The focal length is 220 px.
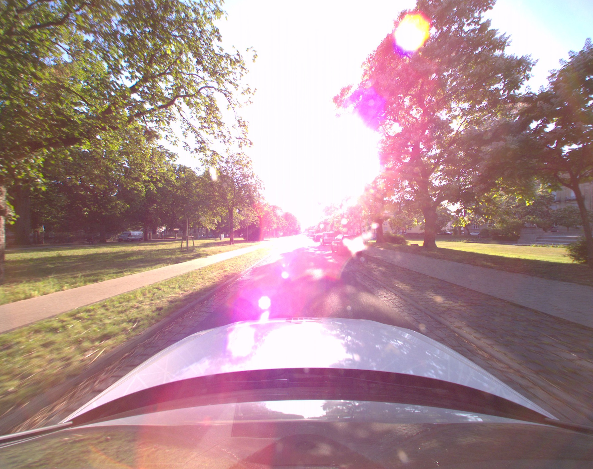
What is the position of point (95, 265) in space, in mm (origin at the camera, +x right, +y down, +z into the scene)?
(-8755, 1368, 9483)

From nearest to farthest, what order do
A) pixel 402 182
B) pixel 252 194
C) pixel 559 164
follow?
1. pixel 559 164
2. pixel 402 182
3. pixel 252 194

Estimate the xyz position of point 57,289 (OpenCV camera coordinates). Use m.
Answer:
(-6.15, 1.41, 5.61)

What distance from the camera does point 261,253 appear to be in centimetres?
1771

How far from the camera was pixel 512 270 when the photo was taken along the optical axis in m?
7.59

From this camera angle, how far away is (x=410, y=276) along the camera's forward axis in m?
7.76

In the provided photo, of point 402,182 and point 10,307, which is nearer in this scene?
point 10,307

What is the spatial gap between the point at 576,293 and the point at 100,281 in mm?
12395

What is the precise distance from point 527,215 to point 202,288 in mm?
81880

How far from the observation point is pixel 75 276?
7.01m

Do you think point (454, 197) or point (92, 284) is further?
point (454, 197)

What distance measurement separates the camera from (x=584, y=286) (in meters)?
5.41

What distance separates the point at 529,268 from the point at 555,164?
3.74 metres

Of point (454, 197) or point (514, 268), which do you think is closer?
point (514, 268)

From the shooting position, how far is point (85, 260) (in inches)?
462

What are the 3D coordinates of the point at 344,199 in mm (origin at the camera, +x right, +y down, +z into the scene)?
(7954, -5968, 40074)

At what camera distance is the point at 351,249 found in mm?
14965

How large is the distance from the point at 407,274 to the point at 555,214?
67892 mm

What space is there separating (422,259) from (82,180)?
655 inches

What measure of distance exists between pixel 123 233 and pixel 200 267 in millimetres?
56957

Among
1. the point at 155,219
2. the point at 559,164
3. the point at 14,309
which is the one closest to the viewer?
the point at 14,309

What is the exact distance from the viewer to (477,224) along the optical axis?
68547 millimetres

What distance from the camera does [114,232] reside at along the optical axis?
55.3 meters
